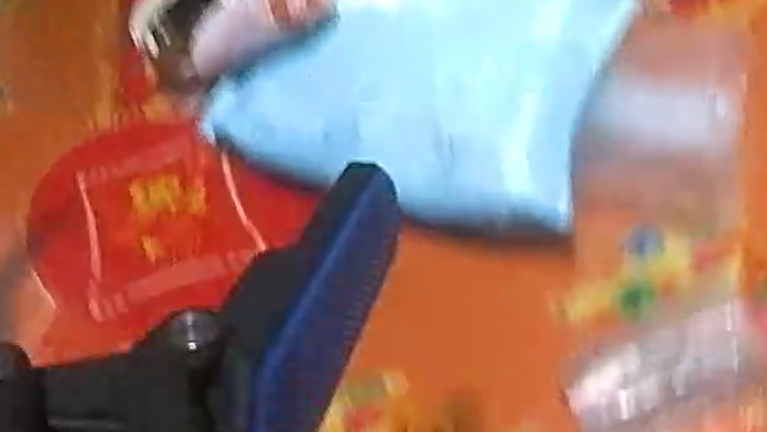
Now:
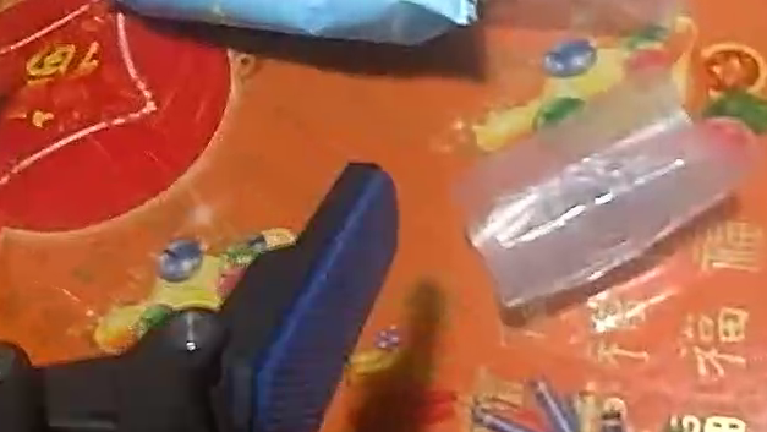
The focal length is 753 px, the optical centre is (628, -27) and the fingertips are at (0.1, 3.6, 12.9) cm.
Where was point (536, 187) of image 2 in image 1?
[617, 355]
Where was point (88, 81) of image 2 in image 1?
[198, 219]
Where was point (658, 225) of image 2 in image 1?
[714, 387]
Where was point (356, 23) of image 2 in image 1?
[465, 216]
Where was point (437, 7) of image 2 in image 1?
[540, 210]
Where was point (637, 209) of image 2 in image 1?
[698, 374]
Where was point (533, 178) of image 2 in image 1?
[615, 348]
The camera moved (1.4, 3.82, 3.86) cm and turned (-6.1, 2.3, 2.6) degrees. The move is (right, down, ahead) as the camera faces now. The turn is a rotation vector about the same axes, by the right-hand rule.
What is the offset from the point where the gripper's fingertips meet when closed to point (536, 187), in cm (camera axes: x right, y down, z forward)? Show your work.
In image 1: (617, 355)
Lens distortion: too large to triangulate
Depth ≈ 15.9 cm
Right of the camera ≈ -2.0 cm
Down from the camera ≈ 4.7 cm
From the fingertips = (right, down, depth) - fingertips = (-2.0, 4.7, 15.9) - (0.1, 3.6, 12.9) = (-2.1, 1.1, 3.0) cm
Is that point where the fingertips would close? no
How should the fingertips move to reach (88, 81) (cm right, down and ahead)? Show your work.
In image 1: (198, 219)
Lens distortion: too large to triangulate
Depth ≈ 20.9 cm
Right of the camera ≈ -18.7 cm
Down from the camera ≈ 3.7 cm
From the fingertips = (right, down, depth) - fingertips = (-18.7, 3.7, 20.9) - (0.1, 3.6, 12.9) = (-18.8, 0.1, 8.0) cm
Is that point where the fingertips would close? no
